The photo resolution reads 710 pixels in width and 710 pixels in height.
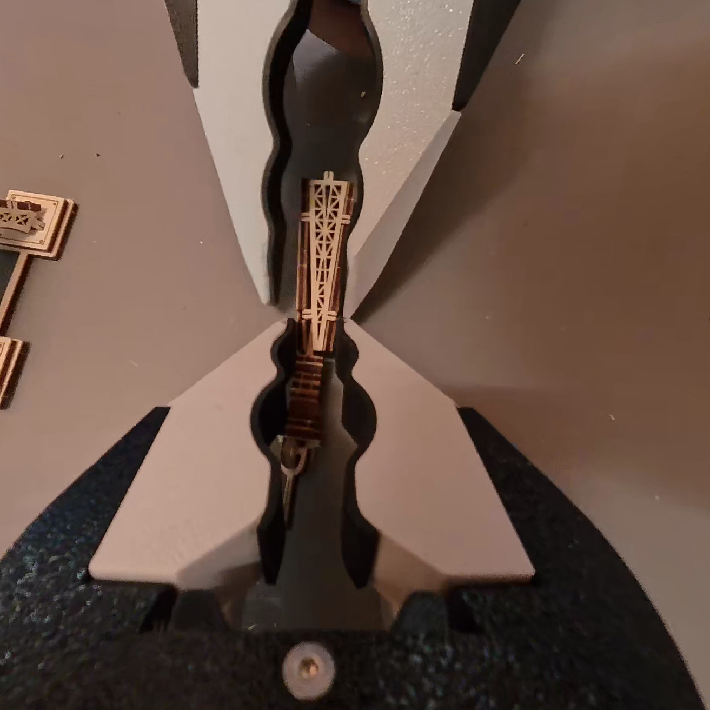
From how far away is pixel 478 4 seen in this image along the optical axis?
0.352ft

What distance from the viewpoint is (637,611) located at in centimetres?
6.3

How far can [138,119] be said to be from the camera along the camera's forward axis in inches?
7.02

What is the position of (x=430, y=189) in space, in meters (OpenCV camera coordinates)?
(0.027, -0.064, 0.177)

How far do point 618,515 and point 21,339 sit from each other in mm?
213

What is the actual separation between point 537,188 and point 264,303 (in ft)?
0.376

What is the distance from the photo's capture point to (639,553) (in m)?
0.142

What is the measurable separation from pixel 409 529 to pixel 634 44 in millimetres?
233

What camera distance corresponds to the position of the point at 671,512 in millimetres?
146

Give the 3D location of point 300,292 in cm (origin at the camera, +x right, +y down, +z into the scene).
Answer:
(-2.0, -2.1, 15.0)

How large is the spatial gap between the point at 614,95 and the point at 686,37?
0.045 m

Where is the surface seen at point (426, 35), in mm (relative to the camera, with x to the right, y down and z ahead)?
(16, -76, 110)

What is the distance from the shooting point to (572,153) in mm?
185

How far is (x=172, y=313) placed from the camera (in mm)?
155

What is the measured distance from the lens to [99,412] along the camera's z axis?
0.467 ft

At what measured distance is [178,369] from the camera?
5.87 inches

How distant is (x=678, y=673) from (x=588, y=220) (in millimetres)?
157
